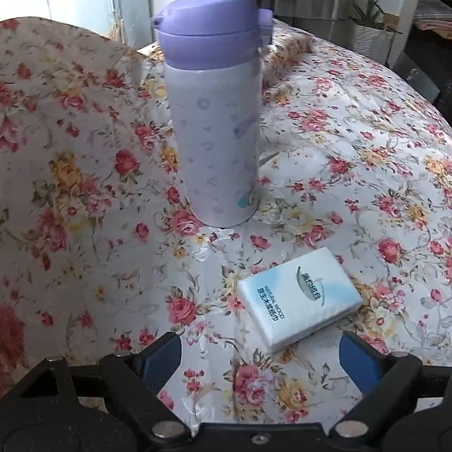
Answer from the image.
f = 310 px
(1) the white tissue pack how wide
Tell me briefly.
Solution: 5.0cm, roughly.
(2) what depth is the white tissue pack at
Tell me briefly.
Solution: Approximately 19.6cm.
